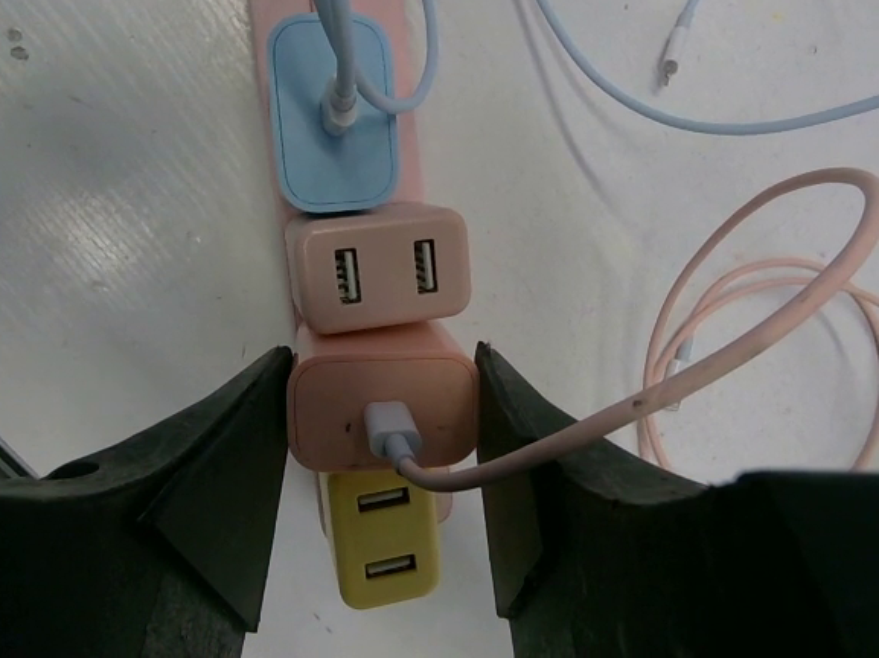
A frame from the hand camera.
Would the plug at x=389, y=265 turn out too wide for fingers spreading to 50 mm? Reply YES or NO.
NO
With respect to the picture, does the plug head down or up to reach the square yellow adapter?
down
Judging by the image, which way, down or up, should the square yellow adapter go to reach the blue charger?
up
